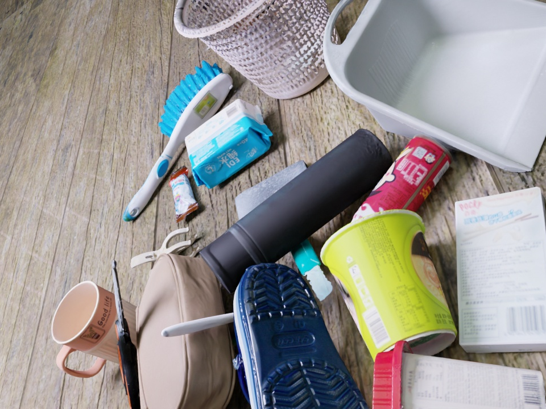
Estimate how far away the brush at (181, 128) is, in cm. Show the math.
Opposite edges: (229, 75), (122, 218)
Actual span across the line of sight: about 31.3 cm
Span in the image = sqrt((229 - 122)^2 + (218 - 75)^2) = 179 px
Focal length: about 520 px
Depth = focal length * actual span / span in the image = 520 * 31.3 / 179 = 90.9 cm
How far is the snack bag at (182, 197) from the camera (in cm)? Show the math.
Opposite edges: (178, 169), (187, 215)
Actual span across the line of sight: about 7.5 cm
Span in the image = sqrt((187 - 178)^2 + (215 - 169)^2) = 47 px
Depth = focal length * actual span / span in the image = 520 * 7.5 / 47 = 83.0 cm
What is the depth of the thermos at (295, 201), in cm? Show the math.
Opposite edges: (214, 274), (384, 144)
Actual span across the line of sight: about 25.4 cm
Span in the image = sqrt((384 - 214)^2 + (274 - 144)^2) = 214 px
Depth = focal length * actual span / span in the image = 520 * 25.4 / 214 = 61.7 cm
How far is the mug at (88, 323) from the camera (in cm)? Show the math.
Opposite edges: (89, 281), (89, 377)
Actual span across the line of sight: about 12.9 cm
Span in the image = 377 - 281 = 96 px
Depth = focal length * actual span / span in the image = 520 * 12.9 / 96 = 69.9 cm
